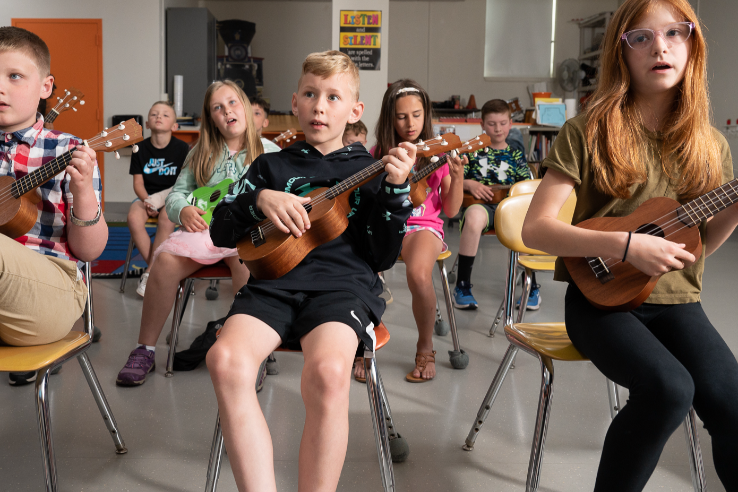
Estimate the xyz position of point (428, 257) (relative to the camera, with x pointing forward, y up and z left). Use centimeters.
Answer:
(220, -4, -20)

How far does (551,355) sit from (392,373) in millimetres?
969

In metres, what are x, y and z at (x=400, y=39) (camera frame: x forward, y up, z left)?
(8.42, 2.78, -0.42)

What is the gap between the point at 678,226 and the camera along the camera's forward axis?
1.24 meters

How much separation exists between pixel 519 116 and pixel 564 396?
5465mm

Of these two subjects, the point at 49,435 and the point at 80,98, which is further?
the point at 80,98

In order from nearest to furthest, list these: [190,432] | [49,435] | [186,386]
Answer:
[49,435] < [190,432] < [186,386]

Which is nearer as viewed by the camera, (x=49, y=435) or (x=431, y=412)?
(x=49, y=435)

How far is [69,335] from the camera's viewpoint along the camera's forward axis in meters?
1.36

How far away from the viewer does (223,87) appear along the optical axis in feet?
7.67

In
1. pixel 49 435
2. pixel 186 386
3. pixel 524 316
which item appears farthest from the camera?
pixel 524 316

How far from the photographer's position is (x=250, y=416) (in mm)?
1104

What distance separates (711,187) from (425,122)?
113cm

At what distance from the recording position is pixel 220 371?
1.12 meters

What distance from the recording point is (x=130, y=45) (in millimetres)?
6263

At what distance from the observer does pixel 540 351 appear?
1352 millimetres

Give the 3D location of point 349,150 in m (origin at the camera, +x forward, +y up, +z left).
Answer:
(1.50, 0.23, 0.05)

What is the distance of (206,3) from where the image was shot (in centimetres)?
825

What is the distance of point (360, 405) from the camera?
192cm

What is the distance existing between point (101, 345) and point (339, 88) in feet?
5.13

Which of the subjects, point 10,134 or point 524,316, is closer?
point 10,134

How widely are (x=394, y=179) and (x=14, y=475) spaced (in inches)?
43.5

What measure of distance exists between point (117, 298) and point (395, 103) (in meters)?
1.81
